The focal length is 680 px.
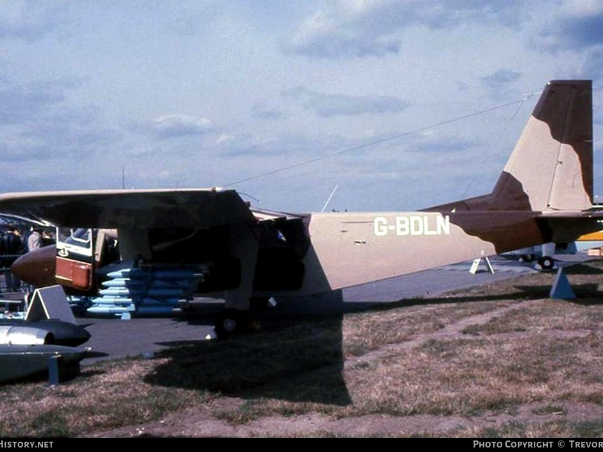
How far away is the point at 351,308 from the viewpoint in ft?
47.0

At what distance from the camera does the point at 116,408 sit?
21.1 feet

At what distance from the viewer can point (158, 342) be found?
10.8 metres

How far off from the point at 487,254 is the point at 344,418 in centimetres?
777

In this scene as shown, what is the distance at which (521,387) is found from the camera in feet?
22.0

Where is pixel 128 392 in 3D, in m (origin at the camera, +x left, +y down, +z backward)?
(1.82, 1.75, -7.15)

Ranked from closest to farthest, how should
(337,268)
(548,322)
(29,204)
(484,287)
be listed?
(29,204), (548,322), (337,268), (484,287)

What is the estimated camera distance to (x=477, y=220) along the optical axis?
13.1m

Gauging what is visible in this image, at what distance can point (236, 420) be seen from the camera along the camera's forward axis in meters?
5.98

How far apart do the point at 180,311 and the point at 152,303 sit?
39 cm

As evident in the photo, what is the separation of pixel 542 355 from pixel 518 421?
2689 millimetres

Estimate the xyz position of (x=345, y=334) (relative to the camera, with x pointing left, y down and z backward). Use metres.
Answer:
(-0.67, 1.66, -10.31)

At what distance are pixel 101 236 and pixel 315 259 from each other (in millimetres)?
3898

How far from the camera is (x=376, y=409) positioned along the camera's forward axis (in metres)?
6.14

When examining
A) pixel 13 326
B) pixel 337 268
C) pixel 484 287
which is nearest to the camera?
pixel 13 326

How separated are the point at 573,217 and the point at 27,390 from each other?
10180mm

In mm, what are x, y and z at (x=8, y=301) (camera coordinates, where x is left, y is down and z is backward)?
(5664, 1449, -13108)

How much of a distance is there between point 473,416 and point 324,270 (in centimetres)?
701

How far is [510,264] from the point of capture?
27.7 metres

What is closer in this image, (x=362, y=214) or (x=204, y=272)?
(x=204, y=272)

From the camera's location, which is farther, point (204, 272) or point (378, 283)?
point (378, 283)

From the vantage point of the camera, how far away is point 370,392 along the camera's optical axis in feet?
22.2

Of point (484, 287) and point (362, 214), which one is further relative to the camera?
point (484, 287)
